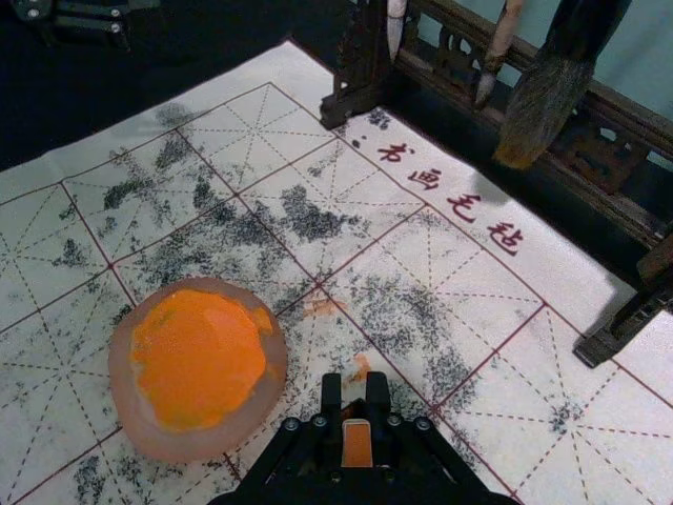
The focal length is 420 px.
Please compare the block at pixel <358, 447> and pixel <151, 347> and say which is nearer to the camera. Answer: The block at pixel <358, 447>
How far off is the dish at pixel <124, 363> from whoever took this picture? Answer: 225 mm
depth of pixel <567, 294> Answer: 252 mm
